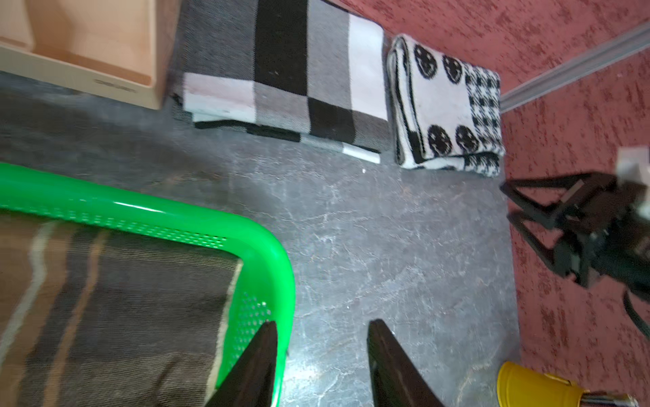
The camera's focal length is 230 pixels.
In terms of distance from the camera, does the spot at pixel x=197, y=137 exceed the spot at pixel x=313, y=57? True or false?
false

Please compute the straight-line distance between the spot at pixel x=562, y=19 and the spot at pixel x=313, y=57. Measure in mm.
approximately 522 mm

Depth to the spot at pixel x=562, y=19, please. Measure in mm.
approximately 454 mm

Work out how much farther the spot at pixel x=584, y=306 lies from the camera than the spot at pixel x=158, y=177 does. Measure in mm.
approximately 235 mm

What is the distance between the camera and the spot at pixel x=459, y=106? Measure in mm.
approximately 465 mm

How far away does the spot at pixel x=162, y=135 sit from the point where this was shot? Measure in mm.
approximately 259 mm

